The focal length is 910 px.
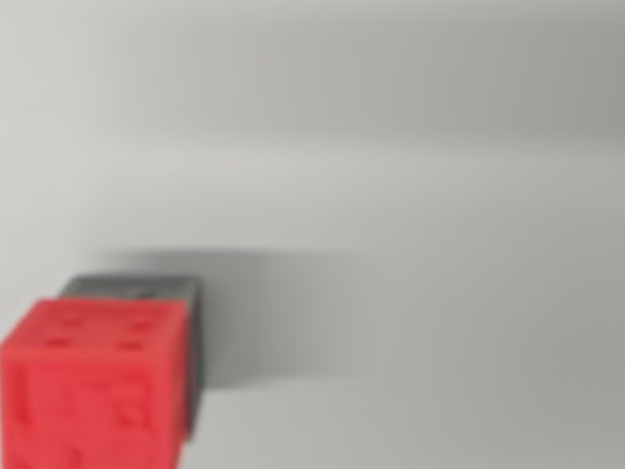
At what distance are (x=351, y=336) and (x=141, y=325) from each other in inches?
4.28

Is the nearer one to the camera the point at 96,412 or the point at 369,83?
the point at 96,412

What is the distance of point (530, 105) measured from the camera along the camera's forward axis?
0.380m

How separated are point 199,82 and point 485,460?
208 millimetres

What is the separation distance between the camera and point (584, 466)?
0.411m

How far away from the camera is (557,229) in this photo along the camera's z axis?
0.390m

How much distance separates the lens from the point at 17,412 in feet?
0.948

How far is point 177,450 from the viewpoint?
0.316m

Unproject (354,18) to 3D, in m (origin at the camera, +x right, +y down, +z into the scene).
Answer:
(0.017, -0.085, 0.372)

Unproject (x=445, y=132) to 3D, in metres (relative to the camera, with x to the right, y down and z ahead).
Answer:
(0.055, -0.042, 0.382)

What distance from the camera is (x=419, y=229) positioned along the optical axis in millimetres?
389

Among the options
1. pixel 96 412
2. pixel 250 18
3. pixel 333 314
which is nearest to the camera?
pixel 96 412

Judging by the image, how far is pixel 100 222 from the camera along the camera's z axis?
15.15 inches

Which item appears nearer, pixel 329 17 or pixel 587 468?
pixel 329 17

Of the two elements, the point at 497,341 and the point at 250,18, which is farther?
the point at 497,341

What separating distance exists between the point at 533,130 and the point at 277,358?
0.145 meters

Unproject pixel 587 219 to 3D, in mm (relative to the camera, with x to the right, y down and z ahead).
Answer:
(116, -6, 390)

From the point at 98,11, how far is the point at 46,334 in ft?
0.453

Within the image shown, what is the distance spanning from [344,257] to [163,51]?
0.366ft

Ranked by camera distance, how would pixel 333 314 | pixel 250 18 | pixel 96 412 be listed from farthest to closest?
1. pixel 333 314
2. pixel 250 18
3. pixel 96 412

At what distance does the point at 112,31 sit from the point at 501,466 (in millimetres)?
251

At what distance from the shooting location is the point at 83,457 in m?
0.293

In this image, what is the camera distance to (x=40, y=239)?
1.264ft
